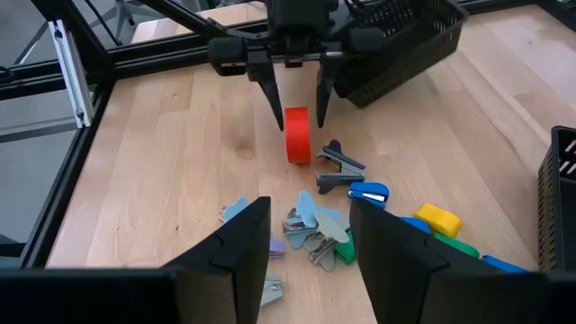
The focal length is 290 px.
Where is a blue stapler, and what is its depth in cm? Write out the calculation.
Location: (373, 192)
Edge pixels: (350, 186), (387, 197)
Apparent size = sqrt((387 - 350)^2 + (197 - 186)^2) = 39 px
Actual size: about 3.8 cm
Depth = focal length * actual size / apparent size = 290 * 3.8 / 39 = 28.3 cm
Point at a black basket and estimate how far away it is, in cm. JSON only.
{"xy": [418, 23], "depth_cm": 38.6}
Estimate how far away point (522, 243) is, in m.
0.26
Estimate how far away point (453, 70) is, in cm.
40.4
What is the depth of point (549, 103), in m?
0.35
